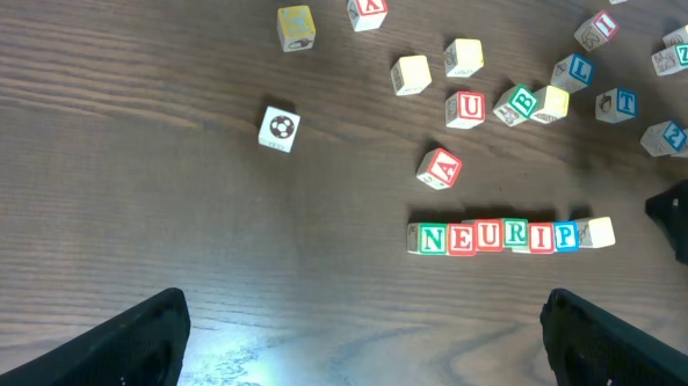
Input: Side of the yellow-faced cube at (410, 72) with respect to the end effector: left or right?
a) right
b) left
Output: a
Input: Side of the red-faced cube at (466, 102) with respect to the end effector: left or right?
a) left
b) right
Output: b
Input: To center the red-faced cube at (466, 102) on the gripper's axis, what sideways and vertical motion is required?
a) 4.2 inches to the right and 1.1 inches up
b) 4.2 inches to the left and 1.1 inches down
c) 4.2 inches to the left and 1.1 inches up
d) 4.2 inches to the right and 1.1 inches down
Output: d
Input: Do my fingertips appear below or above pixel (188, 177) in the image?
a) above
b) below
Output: b
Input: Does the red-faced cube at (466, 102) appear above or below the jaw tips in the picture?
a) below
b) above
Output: b
